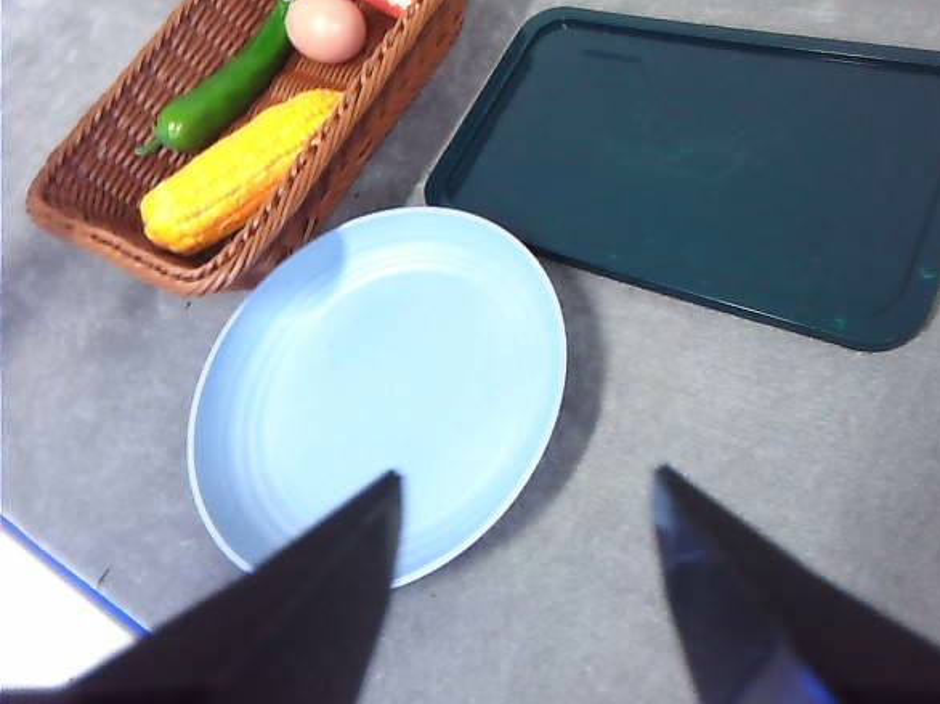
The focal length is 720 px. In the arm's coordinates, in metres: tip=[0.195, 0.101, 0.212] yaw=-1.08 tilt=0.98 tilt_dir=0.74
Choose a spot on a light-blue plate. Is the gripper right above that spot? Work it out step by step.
Light-blue plate: at (401, 347)
Spot straight below the gripper: (694, 648)
Gap right in the image ≈ -0.132 m
Gap up in the image ≈ 0.149 m
Image right, in the arm's axes = (cos(yaw), sin(yaw)) = (cos(-1.08), sin(-1.08)) = (0.471, -0.882)
Image up, in the arm's axes = (-sin(yaw), cos(yaw)) = (0.882, 0.471)
Move = gap right * image right + gap up * image up = -0.132 * (0.471, -0.882) + 0.149 * (0.882, 0.471) = (0.069, 0.187) m
Target = tip + move = (0.195, 0.101) + (0.069, 0.187) = (0.264, 0.288) m
Length of the move = sqrt(0.069^2 + 0.187^2) = 0.199 m
Lined up (within 0.02 m)? 0.199 >= 0.02, so no
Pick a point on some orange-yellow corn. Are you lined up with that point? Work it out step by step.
Orange-yellow corn: at (209, 199)
Spot straight below the gripper: (694, 648)
Gap right in the image ≈ -0.227 m
Gap up in the image ≈ 0.228 m
Image right, in the arm's axes = (cos(yaw), sin(yaw)) = (cos(-1.08), sin(-1.08)) = (0.471, -0.882)
Image up, in the arm's axes = (-sin(yaw), cos(yaw)) = (0.882, 0.471)
Move = gap right * image right + gap up * image up = -0.227 * (0.471, -0.882) + 0.228 * (0.882, 0.471) = (0.094, 0.308) m
Target = tip + move = (0.195, 0.101) + (0.094, 0.308) = (0.289, 0.409) m
Length of the move = sqrt(0.094^2 + 0.308^2) = 0.322 m
Lined up (within 0.02 m)? 0.322 >= 0.02, so no
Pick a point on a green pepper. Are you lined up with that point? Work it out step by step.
Green pepper: at (198, 114)
Spot straight below the gripper: (694, 648)
Gap right in the image ≈ -0.269 m
Gap up in the image ≈ 0.318 m
Image right, in the arm's axes = (cos(yaw), sin(yaw)) = (cos(-1.08), sin(-1.08)) = (0.471, -0.882)
Image up, in the arm's axes = (-sin(yaw), cos(yaw)) = (0.882, 0.471)
Move = gap right * image right + gap up * image up = -0.269 * (0.471, -0.882) + 0.318 * (0.882, 0.471) = (0.154, 0.387) m
Target = tip + move = (0.195, 0.101) + (0.154, 0.387) = (0.349, 0.488) m
Length of the move = sqrt(0.154^2 + 0.387^2) = 0.417 m
Lined up (within 0.02 m)? 0.417 >= 0.02, so no
